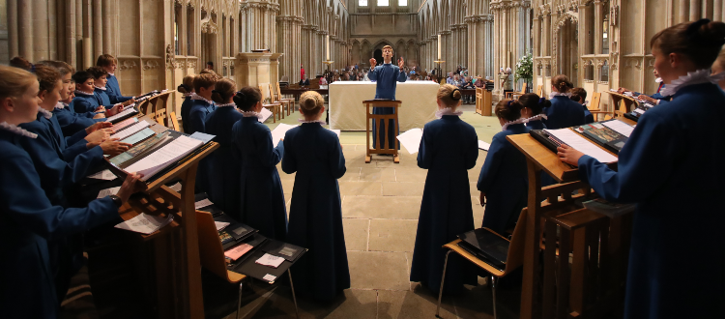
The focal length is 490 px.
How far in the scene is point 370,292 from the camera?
11.0 ft

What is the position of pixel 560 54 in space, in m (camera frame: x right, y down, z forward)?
(4.94, -2.62, 12.17)

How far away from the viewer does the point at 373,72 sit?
780 centimetres

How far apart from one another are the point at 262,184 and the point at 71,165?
1.28 m

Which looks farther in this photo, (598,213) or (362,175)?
(362,175)

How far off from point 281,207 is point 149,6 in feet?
21.3

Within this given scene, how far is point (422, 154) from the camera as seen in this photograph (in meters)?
3.20

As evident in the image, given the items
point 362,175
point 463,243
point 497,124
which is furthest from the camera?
point 497,124

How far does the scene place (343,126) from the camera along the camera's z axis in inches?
425

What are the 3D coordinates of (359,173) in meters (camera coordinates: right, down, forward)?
(-0.05, 0.20, 7.05)

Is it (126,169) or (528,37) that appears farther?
(528,37)

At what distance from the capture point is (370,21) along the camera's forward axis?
139 ft

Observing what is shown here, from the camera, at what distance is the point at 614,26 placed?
29.1 feet

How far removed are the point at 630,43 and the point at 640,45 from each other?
355 millimetres

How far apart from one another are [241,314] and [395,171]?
14.4ft

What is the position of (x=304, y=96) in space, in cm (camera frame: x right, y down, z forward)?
(-37, -40, 311)

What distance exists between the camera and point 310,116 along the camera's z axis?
3082 millimetres

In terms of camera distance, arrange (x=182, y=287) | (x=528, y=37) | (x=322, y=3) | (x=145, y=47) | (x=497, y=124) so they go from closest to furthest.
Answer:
(x=182, y=287) < (x=145, y=47) < (x=497, y=124) < (x=528, y=37) < (x=322, y=3)

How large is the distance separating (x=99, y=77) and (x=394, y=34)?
1545 inches

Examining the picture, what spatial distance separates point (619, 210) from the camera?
6.98ft

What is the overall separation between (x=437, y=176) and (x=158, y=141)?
1.71 m

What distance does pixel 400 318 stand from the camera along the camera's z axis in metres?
3.00

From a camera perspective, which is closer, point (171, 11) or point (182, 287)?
point (182, 287)
